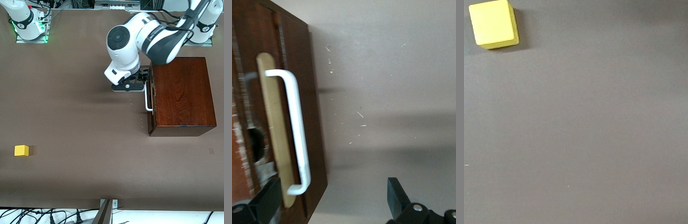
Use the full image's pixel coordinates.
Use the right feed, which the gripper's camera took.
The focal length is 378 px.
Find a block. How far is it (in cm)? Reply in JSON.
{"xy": [493, 25], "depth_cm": 47.1}
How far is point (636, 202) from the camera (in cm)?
56.7
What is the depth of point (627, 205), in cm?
56.9
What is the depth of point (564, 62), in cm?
52.9
